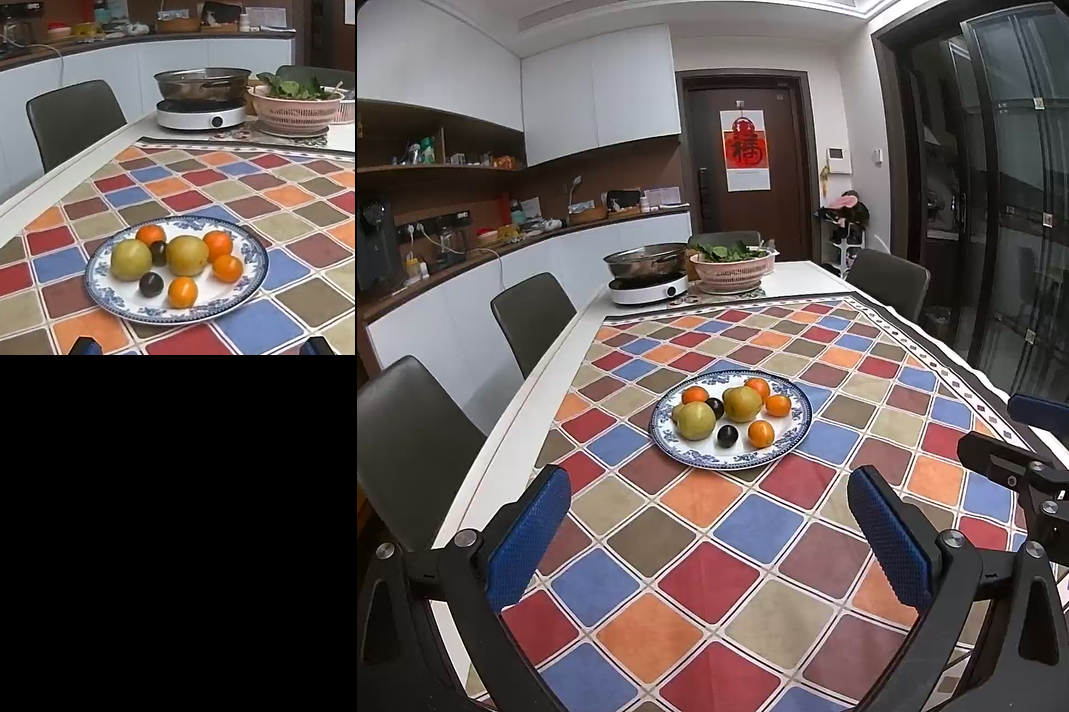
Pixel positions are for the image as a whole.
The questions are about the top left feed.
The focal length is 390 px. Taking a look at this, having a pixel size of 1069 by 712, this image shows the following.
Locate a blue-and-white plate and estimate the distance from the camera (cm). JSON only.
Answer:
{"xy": [246, 292], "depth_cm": 38.5}

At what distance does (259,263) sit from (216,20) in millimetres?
2035

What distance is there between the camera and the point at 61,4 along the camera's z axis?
6.935 feet

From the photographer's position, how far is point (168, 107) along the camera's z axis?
1.045 m

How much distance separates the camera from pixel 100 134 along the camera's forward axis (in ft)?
3.974

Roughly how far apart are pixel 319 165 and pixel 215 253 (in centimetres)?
40.8

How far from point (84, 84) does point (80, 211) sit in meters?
0.708

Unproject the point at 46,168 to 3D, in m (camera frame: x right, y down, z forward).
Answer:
(-0.365, -0.032, 1.036)

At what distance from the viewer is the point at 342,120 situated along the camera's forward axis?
105.1 cm

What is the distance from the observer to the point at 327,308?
1.205 feet

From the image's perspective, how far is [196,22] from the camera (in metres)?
2.196

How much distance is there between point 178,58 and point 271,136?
1.367 metres

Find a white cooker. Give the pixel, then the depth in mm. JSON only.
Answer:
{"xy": [203, 103], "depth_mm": 990}

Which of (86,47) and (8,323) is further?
(86,47)

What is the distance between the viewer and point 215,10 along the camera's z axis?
2192mm

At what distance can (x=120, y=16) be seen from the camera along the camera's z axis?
2439 mm

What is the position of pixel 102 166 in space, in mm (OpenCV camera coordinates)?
(-160, -25, 819)

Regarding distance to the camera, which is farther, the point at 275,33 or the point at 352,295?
the point at 275,33

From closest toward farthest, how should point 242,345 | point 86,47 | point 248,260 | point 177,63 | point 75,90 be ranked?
point 242,345 → point 248,260 → point 75,90 → point 86,47 → point 177,63
